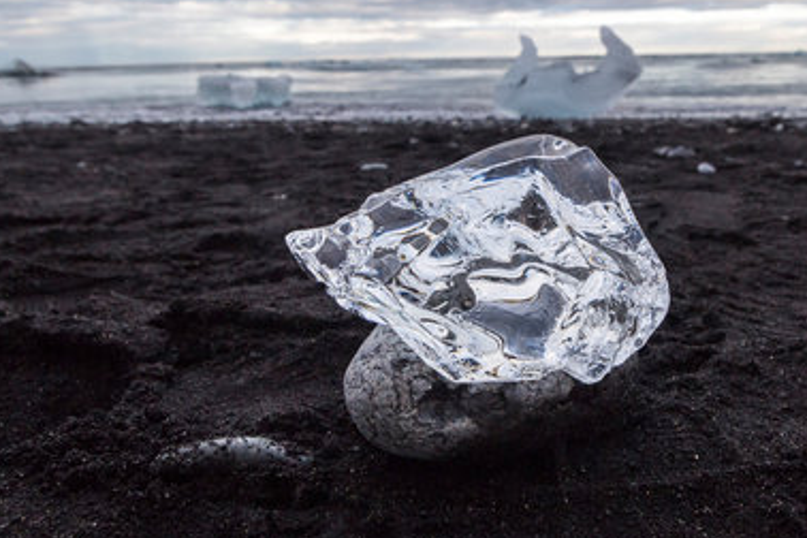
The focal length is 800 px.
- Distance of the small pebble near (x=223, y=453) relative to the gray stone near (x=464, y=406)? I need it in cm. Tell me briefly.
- 17.8 cm or so.
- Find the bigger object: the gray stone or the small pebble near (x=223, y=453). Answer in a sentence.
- I'd go with the gray stone.
